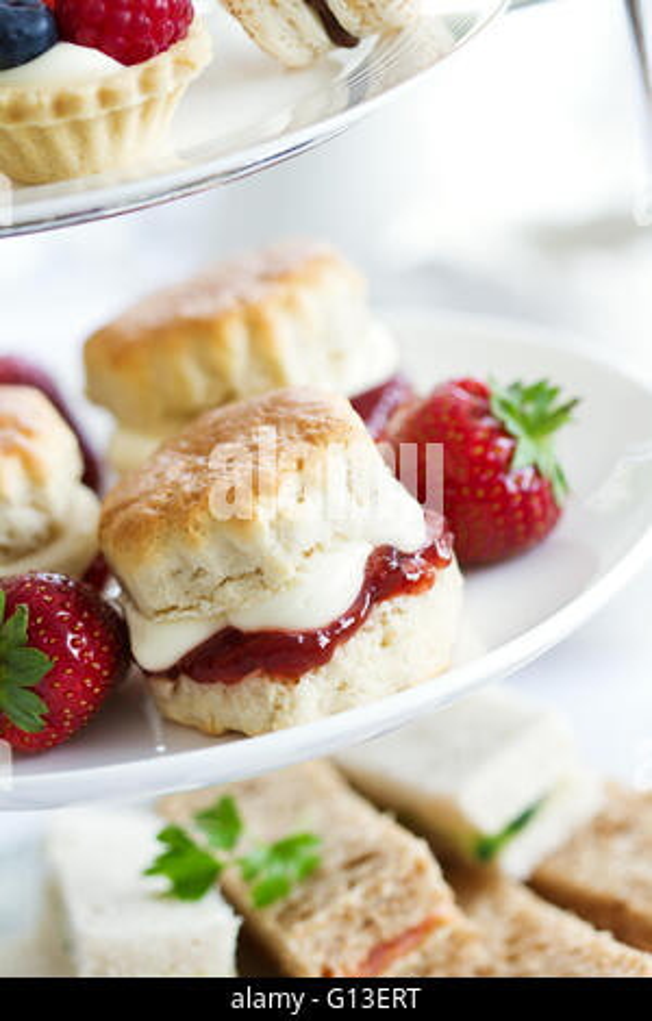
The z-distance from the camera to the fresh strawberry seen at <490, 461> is 0.385 m.
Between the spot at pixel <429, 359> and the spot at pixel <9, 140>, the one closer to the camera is the spot at pixel <9, 140>.
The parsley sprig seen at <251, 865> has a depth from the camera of 0.449 m.
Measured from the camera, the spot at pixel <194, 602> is 0.344 m away.
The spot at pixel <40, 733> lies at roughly 0.344 m from the camera.
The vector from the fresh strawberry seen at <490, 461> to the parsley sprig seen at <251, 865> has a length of 0.113 m.
